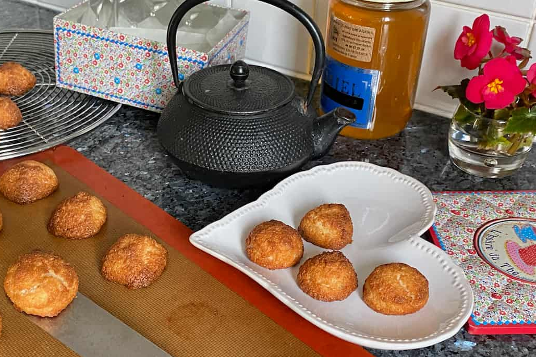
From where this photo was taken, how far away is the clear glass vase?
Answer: about 76.7 centimetres
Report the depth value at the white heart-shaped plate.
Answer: about 70.4 centimetres
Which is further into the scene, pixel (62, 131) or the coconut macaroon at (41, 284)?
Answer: pixel (62, 131)
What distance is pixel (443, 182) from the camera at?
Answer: about 79.2 centimetres
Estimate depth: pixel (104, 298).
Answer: about 67.0 centimetres
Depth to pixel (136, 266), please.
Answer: about 67.2 centimetres
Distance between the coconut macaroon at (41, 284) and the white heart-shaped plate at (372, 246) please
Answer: about 25.5 centimetres
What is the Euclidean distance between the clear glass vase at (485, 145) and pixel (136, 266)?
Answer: about 32.0 centimetres
